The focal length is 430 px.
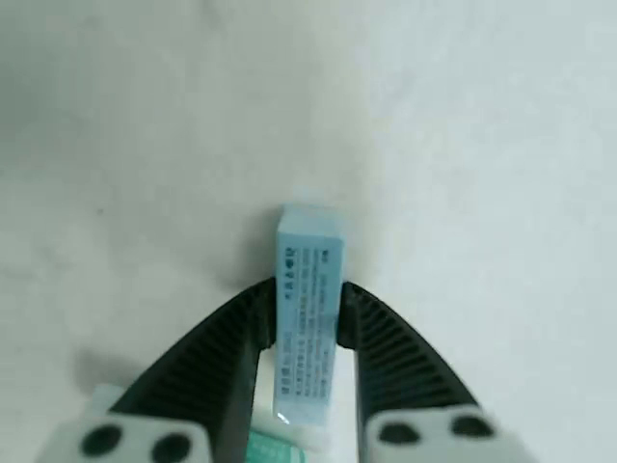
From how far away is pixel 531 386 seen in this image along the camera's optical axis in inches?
7.07

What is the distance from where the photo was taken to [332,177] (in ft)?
0.46

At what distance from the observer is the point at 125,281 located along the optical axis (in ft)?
0.49

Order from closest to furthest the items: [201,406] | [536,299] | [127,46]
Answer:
[201,406]
[127,46]
[536,299]

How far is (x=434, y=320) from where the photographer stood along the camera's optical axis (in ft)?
0.54

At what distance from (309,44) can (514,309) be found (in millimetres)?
120

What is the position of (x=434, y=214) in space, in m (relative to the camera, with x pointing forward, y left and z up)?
(0.148, -0.040, 0.006)

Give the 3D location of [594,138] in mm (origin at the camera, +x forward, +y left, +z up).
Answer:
(139, -88, 30)

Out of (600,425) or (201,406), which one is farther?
(600,425)

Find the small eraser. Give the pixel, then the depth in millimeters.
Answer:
(306, 256), 120 millimeters

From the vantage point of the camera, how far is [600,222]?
0.496 ft

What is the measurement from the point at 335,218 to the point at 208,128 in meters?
0.05

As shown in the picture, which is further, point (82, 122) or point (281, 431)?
point (281, 431)

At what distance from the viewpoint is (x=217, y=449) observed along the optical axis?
0.259 ft

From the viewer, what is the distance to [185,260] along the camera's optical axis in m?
0.15

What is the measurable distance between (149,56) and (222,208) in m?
0.05

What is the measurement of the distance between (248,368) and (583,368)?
0.14 meters

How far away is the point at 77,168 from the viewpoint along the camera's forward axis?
13.2 cm
